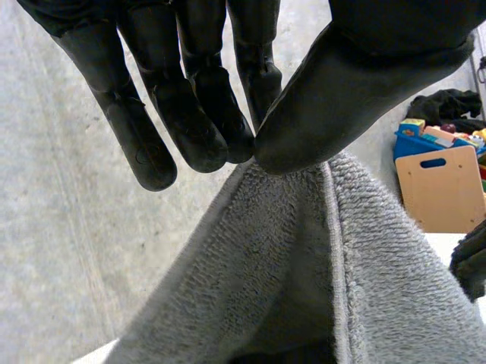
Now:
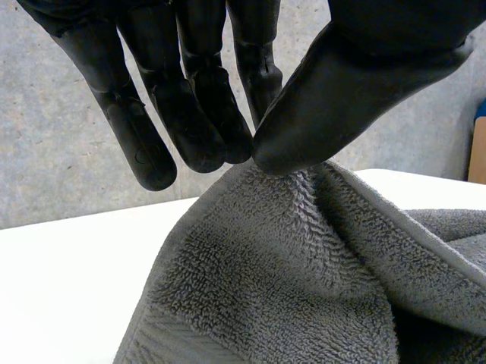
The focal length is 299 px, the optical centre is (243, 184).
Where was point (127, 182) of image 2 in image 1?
[38, 344]
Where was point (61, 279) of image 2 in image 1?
out of view
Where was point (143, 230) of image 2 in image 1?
out of view
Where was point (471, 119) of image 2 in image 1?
[392, 160]
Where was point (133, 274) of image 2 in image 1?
out of view
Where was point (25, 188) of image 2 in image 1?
out of view
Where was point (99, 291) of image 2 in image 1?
out of view
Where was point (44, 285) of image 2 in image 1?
out of view
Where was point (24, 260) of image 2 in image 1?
out of view
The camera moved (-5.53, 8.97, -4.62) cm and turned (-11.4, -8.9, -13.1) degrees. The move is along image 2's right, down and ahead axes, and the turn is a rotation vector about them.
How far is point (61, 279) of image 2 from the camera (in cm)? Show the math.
In image 1: out of view, so can't triangulate
Depth ≈ 36.8 cm
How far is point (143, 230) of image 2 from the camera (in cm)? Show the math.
In image 1: out of view, so can't triangulate
Depth ≈ 51.2 cm
